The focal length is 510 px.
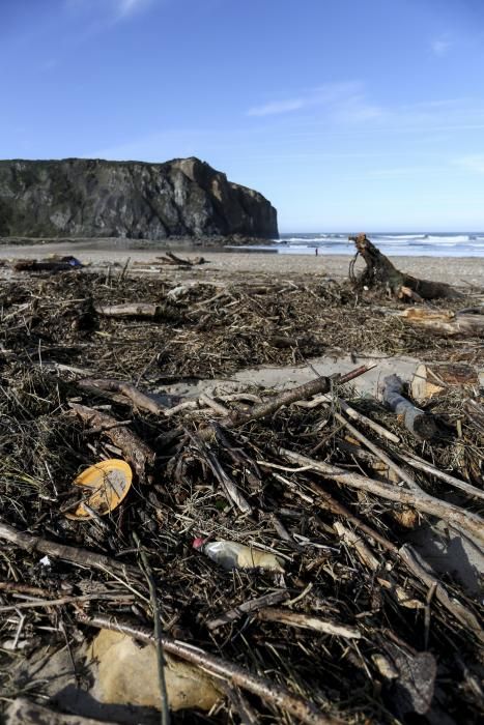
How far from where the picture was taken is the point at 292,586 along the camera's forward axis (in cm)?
226

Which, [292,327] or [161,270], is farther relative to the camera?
[161,270]

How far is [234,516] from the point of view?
2.63 metres

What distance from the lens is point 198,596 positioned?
86.8 inches

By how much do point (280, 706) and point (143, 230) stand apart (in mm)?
62744

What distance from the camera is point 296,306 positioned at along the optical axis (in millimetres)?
7629

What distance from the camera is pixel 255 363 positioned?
213 inches

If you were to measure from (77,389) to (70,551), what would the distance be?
164cm

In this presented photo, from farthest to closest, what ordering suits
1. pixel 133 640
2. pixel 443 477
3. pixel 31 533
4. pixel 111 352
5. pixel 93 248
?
pixel 93 248 > pixel 111 352 > pixel 443 477 > pixel 31 533 > pixel 133 640

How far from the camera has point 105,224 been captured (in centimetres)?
6025

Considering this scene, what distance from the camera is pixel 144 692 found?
187 cm

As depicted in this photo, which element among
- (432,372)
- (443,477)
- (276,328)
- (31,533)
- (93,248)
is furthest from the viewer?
(93,248)

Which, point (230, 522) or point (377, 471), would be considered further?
point (377, 471)

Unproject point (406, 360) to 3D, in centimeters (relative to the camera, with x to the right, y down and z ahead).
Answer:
(185, -2, 573)

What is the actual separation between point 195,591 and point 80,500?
84cm

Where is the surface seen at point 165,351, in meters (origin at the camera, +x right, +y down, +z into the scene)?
(-0.81, -0.12, 5.40)

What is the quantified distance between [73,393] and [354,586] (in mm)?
2404

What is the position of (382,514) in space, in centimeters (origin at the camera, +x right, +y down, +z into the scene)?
(77, 83, 279)

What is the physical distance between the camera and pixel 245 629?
2.05m

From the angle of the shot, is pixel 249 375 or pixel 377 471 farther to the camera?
pixel 249 375

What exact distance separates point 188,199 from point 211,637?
6532 centimetres

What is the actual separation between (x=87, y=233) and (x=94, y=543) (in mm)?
61253

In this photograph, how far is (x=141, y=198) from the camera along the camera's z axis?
61.7m
